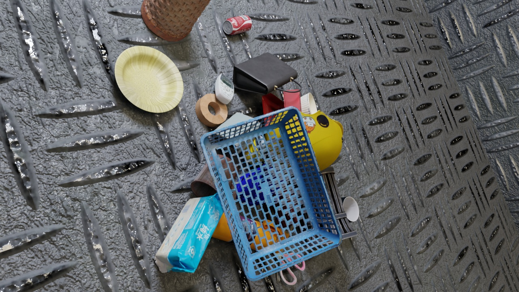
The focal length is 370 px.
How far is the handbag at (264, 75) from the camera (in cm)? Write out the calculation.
Edges: (234, 87), (289, 65)
Actual size parallel to the image plane ≈ 18.5 cm
Size in the image = √((289 - 234)² + (87 - 65)²) = 59 px
Depth = focal length × actual size / size in the image = 370 × 18.5 / 59 = 116.0 cm
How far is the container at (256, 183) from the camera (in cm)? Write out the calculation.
Edges: (241, 202), (282, 177)
Actual size parallel to the image plane ≈ 13.6 cm
Size in the image = √((282 - 241)² + (202 - 177)²) = 48 px
Depth = focal length × actual size / size in the image = 370 × 13.6 / 48 = 104.8 cm
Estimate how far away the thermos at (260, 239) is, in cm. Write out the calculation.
Edges: (216, 226), (289, 237)
Actual size parallel to the image plane ≈ 19.6 cm
Size in the image = √((289 - 216)² + (237 - 226)²) = 74 px
Depth = focal length × actual size / size in the image = 370 × 19.6 / 74 = 98.0 cm
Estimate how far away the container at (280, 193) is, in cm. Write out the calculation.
Edges: (247, 120), (296, 264)
Actual size parallel to the image plane ≈ 37.6 cm
Size in the image = √((296 - 247)² + (264 - 120)²) = 152 px
Depth = focal length × actual size / size in the image = 370 × 37.6 / 152 = 91.5 cm
